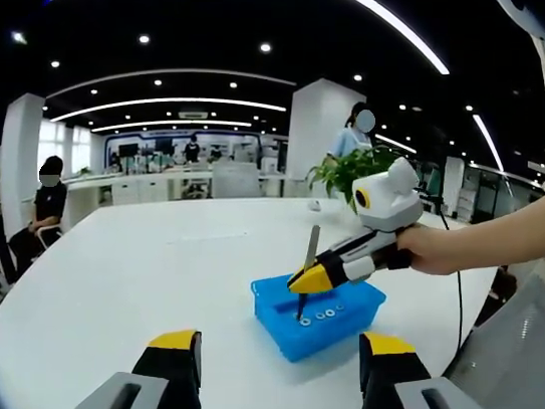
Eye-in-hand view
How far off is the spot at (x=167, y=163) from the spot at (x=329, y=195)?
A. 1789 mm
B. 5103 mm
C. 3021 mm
B
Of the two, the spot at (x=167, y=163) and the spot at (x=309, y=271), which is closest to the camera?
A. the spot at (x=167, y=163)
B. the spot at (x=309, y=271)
B
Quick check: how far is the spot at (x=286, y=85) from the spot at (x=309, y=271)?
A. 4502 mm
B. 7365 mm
A
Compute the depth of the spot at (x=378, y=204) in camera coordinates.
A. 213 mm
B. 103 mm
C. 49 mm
A
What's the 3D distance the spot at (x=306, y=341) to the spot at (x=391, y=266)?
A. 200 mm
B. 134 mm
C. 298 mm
B
